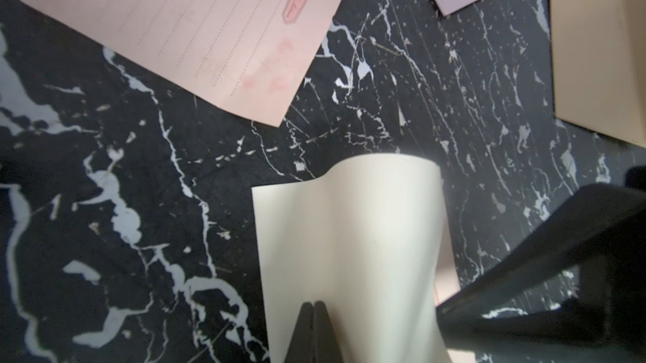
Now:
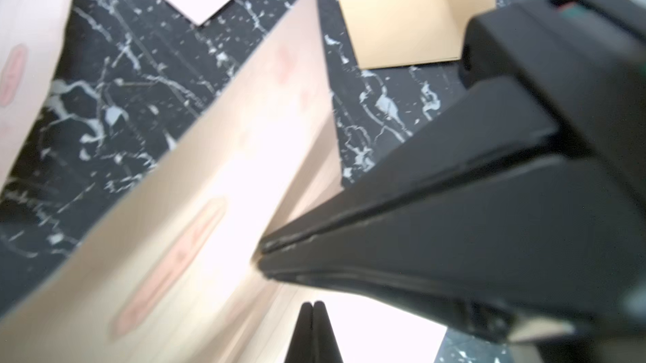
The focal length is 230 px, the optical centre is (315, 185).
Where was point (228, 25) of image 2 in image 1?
[463, 26]
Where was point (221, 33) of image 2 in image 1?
[456, 31]
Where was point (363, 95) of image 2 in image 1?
[552, 143]
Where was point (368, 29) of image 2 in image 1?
[569, 80]
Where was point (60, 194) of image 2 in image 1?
[311, 126]
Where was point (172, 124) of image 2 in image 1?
[405, 101]
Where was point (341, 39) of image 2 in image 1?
[546, 81]
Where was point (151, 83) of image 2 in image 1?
[397, 53]
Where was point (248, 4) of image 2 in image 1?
[482, 13]
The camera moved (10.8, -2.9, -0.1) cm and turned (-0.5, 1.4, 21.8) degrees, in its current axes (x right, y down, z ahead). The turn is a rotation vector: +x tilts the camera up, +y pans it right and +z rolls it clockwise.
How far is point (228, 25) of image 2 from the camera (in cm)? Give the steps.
Same point in image 1: (463, 26)
Lens distortion: small, but non-square pixels can throw off triangulation
Depth ≈ 15.2 cm
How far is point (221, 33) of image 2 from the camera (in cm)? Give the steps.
Same point in image 1: (456, 31)
Lens distortion: small, but non-square pixels can throw off triangulation
Depth ≈ 15.0 cm
